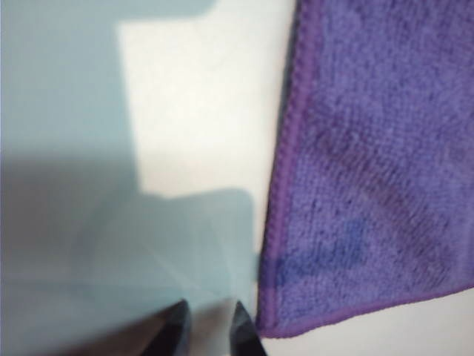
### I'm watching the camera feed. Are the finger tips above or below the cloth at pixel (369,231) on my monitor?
below

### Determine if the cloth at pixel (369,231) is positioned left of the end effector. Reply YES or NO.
NO

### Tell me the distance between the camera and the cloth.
109 millimetres

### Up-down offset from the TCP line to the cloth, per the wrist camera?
up: 12 millimetres

